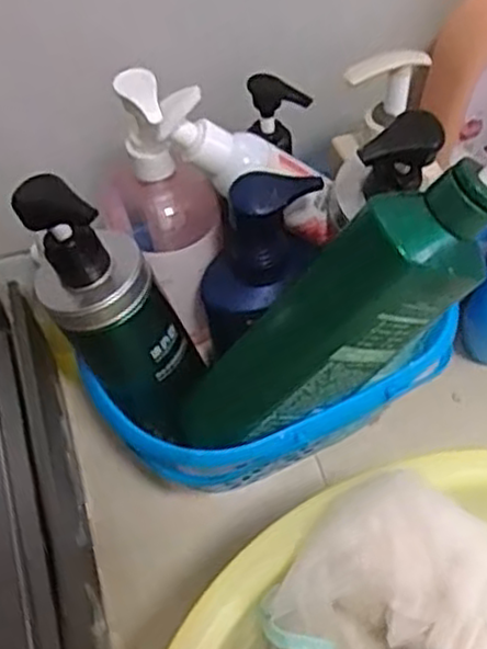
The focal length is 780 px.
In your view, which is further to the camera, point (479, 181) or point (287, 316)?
point (287, 316)

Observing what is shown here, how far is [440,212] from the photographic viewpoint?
0.386m

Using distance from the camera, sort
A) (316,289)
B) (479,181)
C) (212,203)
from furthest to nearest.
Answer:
(212,203), (316,289), (479,181)

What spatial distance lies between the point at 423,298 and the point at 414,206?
0.162 feet

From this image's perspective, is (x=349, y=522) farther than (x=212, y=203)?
No

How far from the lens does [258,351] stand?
461 mm

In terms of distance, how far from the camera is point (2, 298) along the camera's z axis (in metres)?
0.636

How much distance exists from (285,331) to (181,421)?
0.093 m

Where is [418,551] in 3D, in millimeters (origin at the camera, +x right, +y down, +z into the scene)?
(88, 114, 378)

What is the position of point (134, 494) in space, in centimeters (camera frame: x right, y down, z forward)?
(-8.1, 12.7, 57.9)

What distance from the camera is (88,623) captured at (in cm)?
52.6

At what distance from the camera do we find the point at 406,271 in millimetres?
385

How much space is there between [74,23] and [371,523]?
13.73 inches

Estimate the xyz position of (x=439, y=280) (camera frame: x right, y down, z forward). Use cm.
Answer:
(10.1, -2.3, 39.6)

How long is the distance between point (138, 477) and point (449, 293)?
0.294 meters

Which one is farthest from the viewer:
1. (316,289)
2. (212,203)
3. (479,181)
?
(212,203)

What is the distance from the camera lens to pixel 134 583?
1.802 ft

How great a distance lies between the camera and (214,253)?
19.71 inches

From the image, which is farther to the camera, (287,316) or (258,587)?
(287,316)

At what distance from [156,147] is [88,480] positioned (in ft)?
0.860

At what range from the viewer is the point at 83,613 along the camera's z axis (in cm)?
53.3

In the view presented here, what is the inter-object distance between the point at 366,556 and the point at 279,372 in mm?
120

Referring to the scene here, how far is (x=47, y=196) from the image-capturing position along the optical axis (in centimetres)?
41.0
